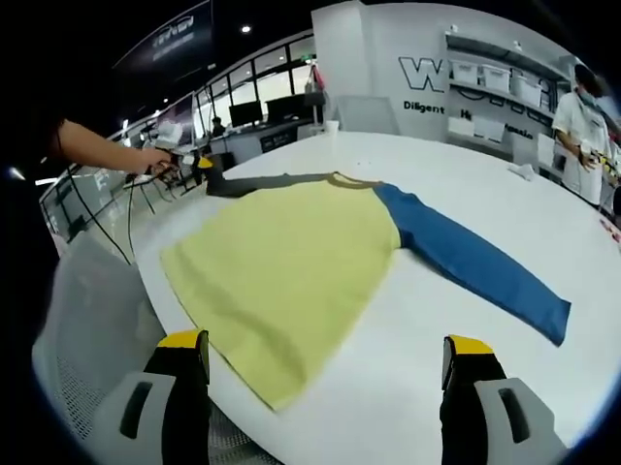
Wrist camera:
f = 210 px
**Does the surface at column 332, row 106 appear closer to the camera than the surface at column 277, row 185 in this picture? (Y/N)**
N

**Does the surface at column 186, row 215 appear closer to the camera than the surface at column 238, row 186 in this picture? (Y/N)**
Y

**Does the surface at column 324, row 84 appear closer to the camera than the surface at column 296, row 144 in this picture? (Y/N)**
N

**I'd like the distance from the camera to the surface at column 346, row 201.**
37.3 cm

